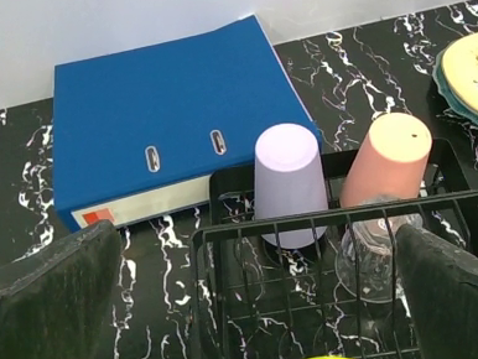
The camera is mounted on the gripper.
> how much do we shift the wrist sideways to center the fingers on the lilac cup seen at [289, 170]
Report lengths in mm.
23 mm right
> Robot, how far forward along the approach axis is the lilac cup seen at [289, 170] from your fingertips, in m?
around 0.210 m
